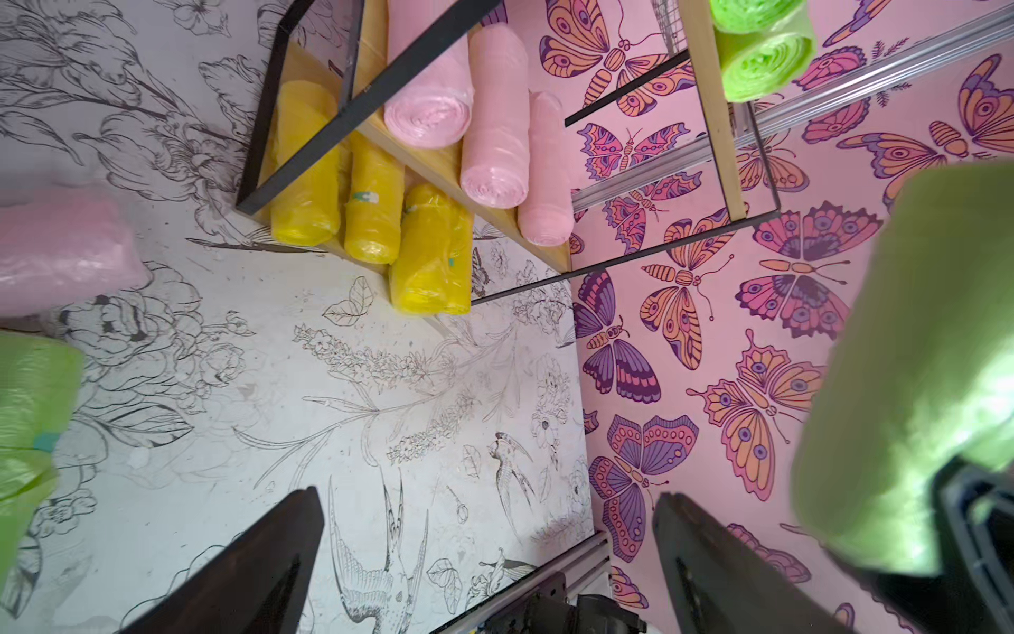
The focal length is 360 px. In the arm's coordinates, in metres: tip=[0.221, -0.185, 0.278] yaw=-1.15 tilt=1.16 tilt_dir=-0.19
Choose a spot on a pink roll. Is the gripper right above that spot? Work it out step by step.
Pink roll: at (494, 152)
Going straight down, the gripper lands at: (180, 484)
Gap right in the image ≈ 0.074 m
Gap up in the image ≈ 0.206 m
Image right, in the arm's axes = (cos(yaw), sin(yaw)) = (cos(-1.15), sin(-1.15)) = (0.408, -0.913)
Image up, in the arm's axes = (-sin(yaw), cos(yaw)) = (0.913, 0.408)
Move = gap right × image right + gap up × image up = 0.074 × (0.408, -0.913) + 0.206 × (0.913, 0.408) = (0.218, 0.016) m
New position = tip + move = (0.221, -0.185) + (0.218, 0.016) = (0.439, -0.169) m
Distance to move = √(0.218² + 0.016²) = 0.219 m
Lined up (within 0.02 m)? 0.219 ≥ 0.02, so no
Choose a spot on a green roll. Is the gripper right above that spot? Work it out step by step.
Green roll: at (766, 58)
Going straight down, the gripper lands at: (180, 484)
Gap right in the image ≈ 0.139 m
Gap up in the image ≈ 0.229 m
Image right, in the arm's axes = (cos(yaw), sin(yaw)) = (cos(-1.15), sin(-1.15)) = (0.408, -0.913)
Image up, in the arm's axes = (-sin(yaw), cos(yaw)) = (0.913, 0.408)
Move = gap right × image right + gap up × image up = 0.139 × (0.408, -0.913) + 0.229 × (0.913, 0.408) = (0.266, -0.033) m
New position = tip + move = (0.221, -0.185) + (0.266, -0.033) = (0.487, -0.218) m
Distance to move = √(0.266² + (-0.033)²) = 0.268 m
Lined up (within 0.02 m)? 0.268 ≥ 0.02, so no
